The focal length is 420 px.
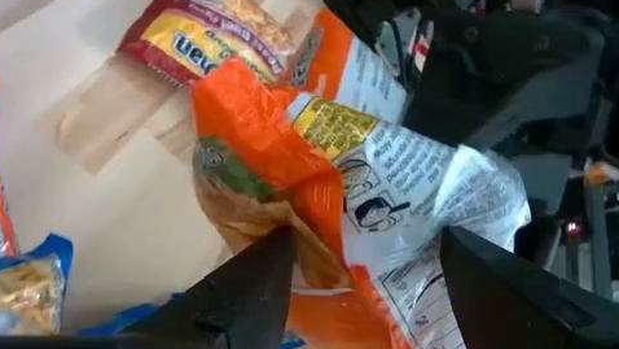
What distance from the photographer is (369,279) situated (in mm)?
100

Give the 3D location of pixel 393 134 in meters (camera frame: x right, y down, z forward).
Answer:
(0.020, -0.010, 0.101)

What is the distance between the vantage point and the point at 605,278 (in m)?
3.263

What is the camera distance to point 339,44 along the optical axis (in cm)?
12.3

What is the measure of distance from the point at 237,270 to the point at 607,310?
6.2 cm

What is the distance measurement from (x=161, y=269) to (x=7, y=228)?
0.095 meters

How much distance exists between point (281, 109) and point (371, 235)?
0.119 feet

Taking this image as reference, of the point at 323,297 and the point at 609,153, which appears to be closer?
the point at 323,297

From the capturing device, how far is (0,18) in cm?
23.9

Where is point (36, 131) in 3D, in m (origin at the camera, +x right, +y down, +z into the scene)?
(-0.148, -0.023, 0.239)

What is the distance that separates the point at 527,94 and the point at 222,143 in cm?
8.9

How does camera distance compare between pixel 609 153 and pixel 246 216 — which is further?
pixel 609 153

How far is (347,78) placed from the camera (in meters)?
0.122

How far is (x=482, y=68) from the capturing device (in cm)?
14.4

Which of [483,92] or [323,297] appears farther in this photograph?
[483,92]

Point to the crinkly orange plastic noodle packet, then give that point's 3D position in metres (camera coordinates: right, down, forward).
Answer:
[354,219], at (0.011, 0.011, 0.098)

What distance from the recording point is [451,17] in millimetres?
151

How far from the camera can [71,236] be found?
0.239 meters
